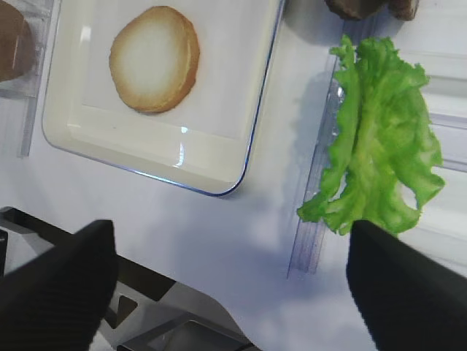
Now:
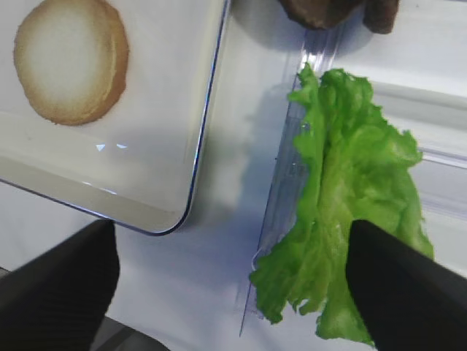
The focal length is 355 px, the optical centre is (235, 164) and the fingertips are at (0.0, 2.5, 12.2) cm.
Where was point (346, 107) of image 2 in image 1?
[375, 64]
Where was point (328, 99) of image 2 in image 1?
[362, 68]
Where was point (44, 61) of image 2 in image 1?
[133, 63]
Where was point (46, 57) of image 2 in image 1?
[135, 60]
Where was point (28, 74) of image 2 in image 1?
[120, 74]
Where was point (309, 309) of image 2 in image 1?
[347, 230]
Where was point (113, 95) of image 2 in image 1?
[186, 87]
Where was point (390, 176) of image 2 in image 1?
[407, 99]
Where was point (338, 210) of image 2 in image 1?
[370, 147]
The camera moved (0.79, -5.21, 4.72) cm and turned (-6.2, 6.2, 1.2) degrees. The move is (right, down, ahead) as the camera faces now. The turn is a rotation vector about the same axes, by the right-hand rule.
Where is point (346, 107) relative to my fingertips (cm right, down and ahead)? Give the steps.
Match in image 1: (375, 64)
Lens distortion: small
Without the rotation = (375, 64) rotated by (6.2, -6.2, -1.2) degrees = (334, 23)
Disparity in y = 23 − 107 = -84 px
Pixels from centre = 23 − 164 = -141 px
Depth = (focal length × move down − pixels from centre × move ahead) / disparity = (355 × (-5.21) − (-141) × 4.72) / (-84) = (-1849.55 − (-665.52)) / (-84) = -1184.03 / (-84) = 14.1 cm
Right of the camera = (x − centre x) × depth / focal length = (346 − 235) × 14.1 / 355 = 4.4 cm
Down from the camera = (y − centre y) × depth / focal length = (107 − 164) × 14.1 / 355 = -2.3 cm
From the fingertips = (right, down, depth) − fingertips = (4.4, -2.3, 14.1) − (0.0, 2.5, 12.2) = (4.4, -4.8, 1.9) cm
Between the fingers? no
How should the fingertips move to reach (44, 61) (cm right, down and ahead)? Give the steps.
Match in image 1: (133, 63)
Lens distortion: small
Without the rotation = (133, 63) rotated by (6.2, -6.2, -1.2) degrees = (82, 18)
Disparity in y = 18 − 61 = -43 px
Pixels from centre = 18 − 164 = -146 px
Depth = (focal length × move down − pixels from centre × move ahead) / disparity = (355 × (-5.21) − (-146) × 4.72) / (-43) = (-1849.55 − (-689.12)) / (-43) = -1160.43 / (-43) = 27.0 cm
Right of the camera ≈ -14.3 cm
Down from the camera ≈ -7.7 cm
From the fingertips = (right, down, depth) − fingertips = (-14.3, -7.7, 27.0) − (0.0, 2.5, 12.2) = (-14.3, -10.2, 14.8) cm
Between the fingers? no
